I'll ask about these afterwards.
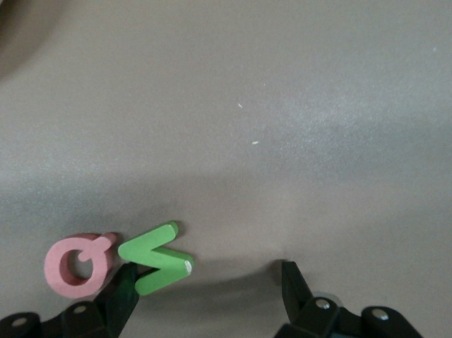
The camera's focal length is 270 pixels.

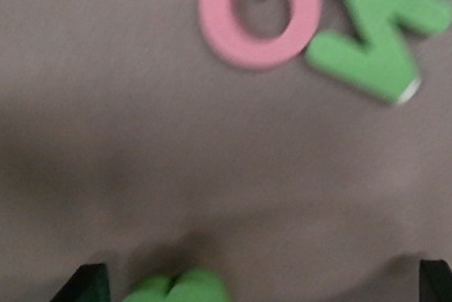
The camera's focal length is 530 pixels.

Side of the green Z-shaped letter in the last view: right.
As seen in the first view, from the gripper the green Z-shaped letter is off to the left.
